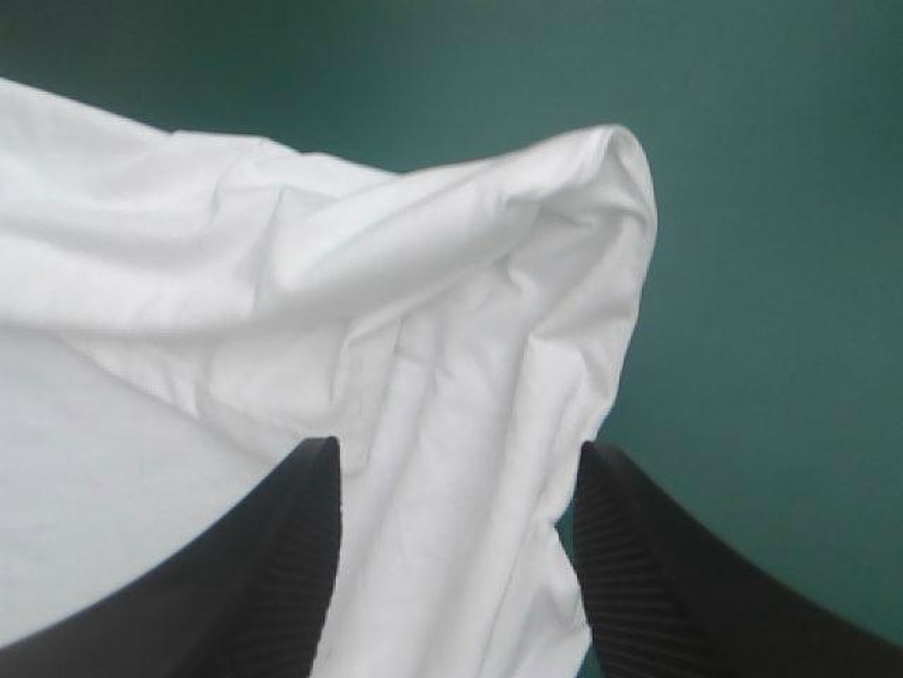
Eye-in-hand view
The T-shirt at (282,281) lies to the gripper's left.
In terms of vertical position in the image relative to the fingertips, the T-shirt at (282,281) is further up.
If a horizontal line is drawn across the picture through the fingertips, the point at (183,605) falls below it.
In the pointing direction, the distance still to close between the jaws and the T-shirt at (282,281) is 14 centimetres.
